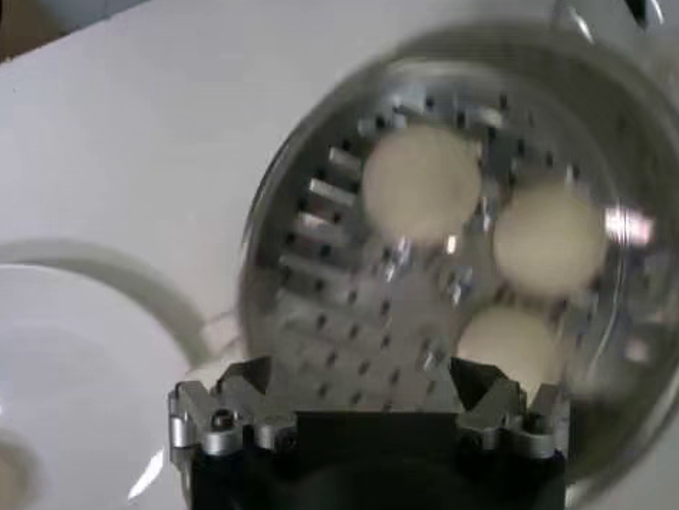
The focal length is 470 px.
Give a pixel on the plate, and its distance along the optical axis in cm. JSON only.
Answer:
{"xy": [33, 321], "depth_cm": 41.5}

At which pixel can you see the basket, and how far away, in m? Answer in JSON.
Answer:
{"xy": [306, 279], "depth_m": 0.315}

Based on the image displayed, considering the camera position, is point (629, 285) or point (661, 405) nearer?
point (661, 405)

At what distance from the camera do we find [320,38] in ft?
1.42

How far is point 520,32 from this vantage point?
24.7cm

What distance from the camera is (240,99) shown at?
42.8 cm

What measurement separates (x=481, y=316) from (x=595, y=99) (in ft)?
0.52

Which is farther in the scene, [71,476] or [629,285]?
[71,476]

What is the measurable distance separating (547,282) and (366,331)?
0.12 m

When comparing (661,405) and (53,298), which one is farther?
(53,298)

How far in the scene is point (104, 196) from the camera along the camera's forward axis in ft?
1.37

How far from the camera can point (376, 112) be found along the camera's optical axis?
0.999 feet

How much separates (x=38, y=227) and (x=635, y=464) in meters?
0.49

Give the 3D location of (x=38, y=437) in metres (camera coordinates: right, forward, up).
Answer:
(-0.281, 0.433, -0.170)

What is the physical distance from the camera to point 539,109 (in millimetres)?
324

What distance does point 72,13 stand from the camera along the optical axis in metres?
0.86

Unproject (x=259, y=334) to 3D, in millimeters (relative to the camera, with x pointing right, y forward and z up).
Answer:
(-49, 286, -48)

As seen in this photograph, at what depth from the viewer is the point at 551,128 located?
12.97 inches

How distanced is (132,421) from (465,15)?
505 mm
